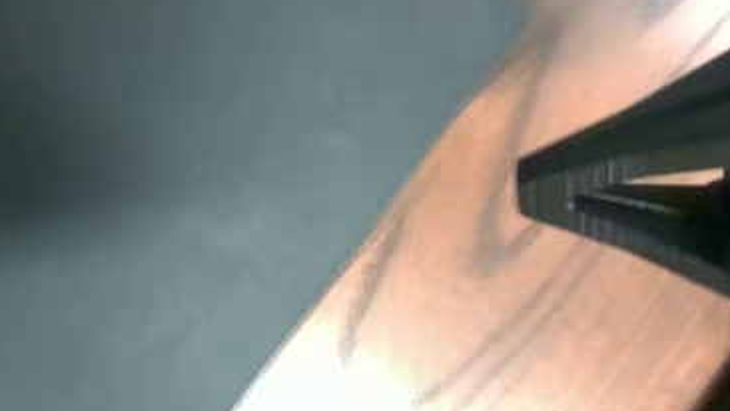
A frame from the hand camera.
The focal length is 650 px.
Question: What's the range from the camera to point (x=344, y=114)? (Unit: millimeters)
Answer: 173

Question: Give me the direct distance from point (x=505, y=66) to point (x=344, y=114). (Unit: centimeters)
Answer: 13.8

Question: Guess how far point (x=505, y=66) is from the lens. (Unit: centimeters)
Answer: 28.9

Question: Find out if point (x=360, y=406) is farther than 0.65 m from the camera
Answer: no

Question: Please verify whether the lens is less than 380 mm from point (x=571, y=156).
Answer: yes

